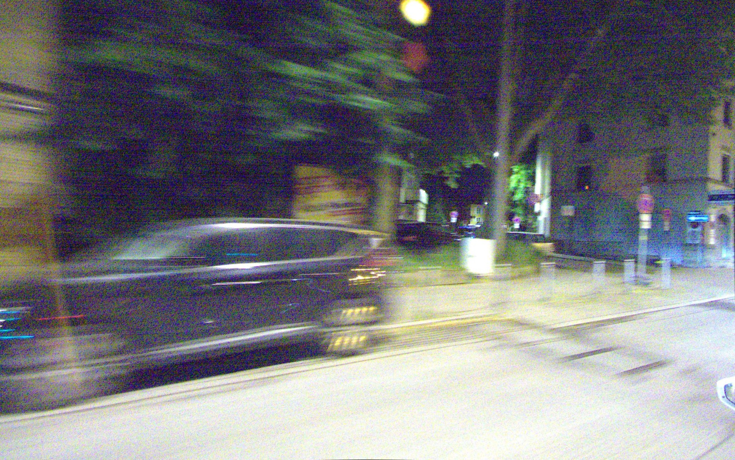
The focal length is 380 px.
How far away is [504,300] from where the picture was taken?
8.56 metres

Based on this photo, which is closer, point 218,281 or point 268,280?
point 218,281

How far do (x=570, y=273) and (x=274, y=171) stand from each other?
36.4ft

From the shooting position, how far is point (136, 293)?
3489 mm

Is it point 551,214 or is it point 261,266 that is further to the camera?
point 551,214

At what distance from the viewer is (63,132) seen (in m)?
6.68

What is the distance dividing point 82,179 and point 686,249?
88.1ft

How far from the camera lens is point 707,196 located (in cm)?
1956

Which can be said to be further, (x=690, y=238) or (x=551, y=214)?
(x=551, y=214)

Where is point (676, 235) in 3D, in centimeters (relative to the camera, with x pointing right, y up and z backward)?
(1677, -14, -2063)

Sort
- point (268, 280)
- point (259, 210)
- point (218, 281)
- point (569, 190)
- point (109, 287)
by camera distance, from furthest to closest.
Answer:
1. point (569, 190)
2. point (259, 210)
3. point (268, 280)
4. point (218, 281)
5. point (109, 287)

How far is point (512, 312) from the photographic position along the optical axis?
7.42m

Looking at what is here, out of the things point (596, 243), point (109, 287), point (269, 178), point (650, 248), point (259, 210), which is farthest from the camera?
point (596, 243)

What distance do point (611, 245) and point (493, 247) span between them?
1516 centimetres

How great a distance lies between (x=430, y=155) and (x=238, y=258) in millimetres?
20459

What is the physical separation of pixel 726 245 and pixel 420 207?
909 inches

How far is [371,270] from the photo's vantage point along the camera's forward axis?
4.96 meters

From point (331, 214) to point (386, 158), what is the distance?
1071 centimetres

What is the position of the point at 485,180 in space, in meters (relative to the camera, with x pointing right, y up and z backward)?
(4.72, 2.04, -15.35)

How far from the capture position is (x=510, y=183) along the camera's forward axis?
35360 mm

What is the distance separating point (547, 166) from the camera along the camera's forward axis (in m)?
30.9

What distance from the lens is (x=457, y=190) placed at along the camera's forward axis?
54.6 m

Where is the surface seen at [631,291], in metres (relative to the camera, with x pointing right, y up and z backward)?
(7.22, -1.55, -10.42)
